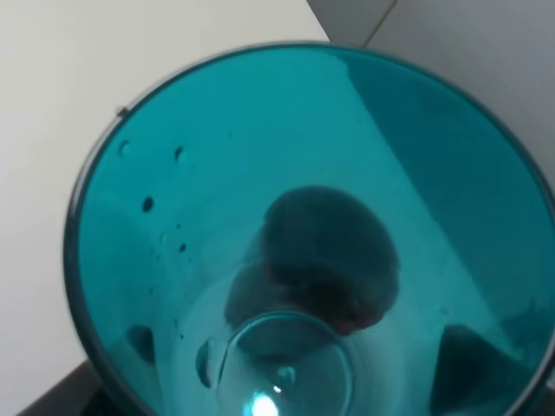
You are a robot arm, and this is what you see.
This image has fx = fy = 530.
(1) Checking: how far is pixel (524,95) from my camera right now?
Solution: 47.3 centimeters.
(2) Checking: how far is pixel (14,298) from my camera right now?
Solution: 28.1 centimeters.
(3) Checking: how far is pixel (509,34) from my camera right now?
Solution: 46.3 centimeters.
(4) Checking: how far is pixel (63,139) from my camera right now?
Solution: 32.7 centimeters.
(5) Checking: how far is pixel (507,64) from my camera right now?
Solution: 47.4 centimeters.
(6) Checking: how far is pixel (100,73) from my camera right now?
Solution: 35.3 centimeters.
